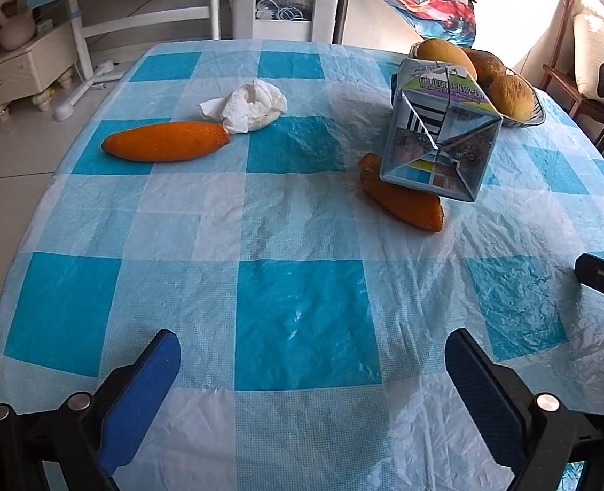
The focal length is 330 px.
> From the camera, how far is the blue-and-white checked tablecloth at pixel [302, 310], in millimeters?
Maybe 129 millimeters.
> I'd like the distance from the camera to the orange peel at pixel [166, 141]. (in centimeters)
It's about 16.3 centimeters away.
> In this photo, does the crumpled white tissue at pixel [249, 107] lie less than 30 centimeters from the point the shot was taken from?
Yes
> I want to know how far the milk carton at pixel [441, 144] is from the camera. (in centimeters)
12.0 centimeters from the camera.
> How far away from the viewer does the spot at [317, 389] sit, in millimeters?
111 millimeters.
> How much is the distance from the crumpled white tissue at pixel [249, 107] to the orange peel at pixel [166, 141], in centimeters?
5.6 centimeters
